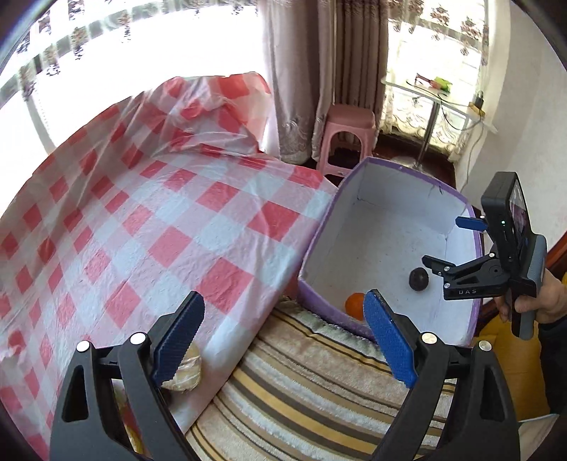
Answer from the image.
In terms of distance from the camera, does the red-checked plastic cloth near x=160, y=219 exceed point x=140, y=286?
yes
Find the distance between point x=215, y=376 and the camera. Give it in centimetres. Roughly is fine. Leave out the unit.
18
Work out how far point x=179, y=334 is from the camera's viewpoint. Give it in centimetres. Roughly is fine. Leave out the unit.
8
I want the one farther from the camera, point x=266, y=88 or point x=301, y=381.
point x=266, y=88
